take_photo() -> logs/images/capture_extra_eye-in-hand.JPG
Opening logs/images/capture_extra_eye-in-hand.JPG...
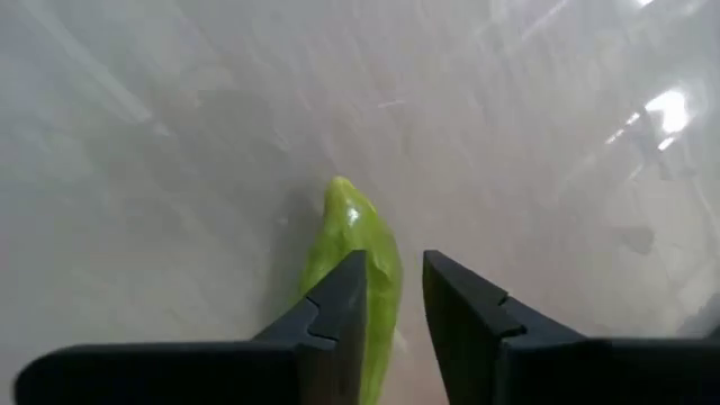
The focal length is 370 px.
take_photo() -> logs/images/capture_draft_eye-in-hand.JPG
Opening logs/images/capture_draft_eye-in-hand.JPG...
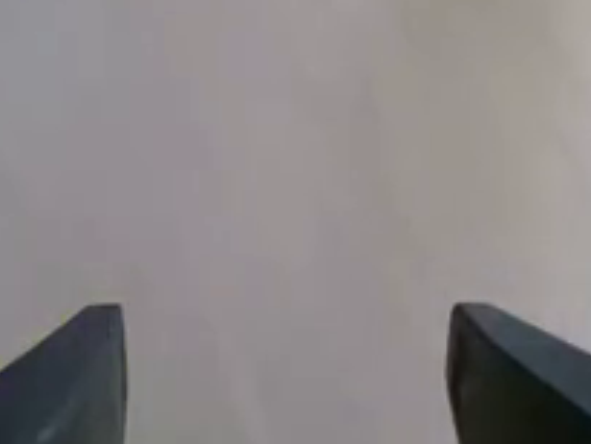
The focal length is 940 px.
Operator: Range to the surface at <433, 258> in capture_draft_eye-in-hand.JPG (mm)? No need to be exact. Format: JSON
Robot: {"estimate_mm": 198}
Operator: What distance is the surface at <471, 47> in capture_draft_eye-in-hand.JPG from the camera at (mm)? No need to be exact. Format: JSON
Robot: {"estimate_mm": 218}
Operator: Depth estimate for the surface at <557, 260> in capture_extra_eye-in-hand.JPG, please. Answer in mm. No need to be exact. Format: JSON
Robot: {"estimate_mm": 231}
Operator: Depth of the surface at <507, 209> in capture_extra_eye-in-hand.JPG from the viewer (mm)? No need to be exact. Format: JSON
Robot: {"estimate_mm": 209}
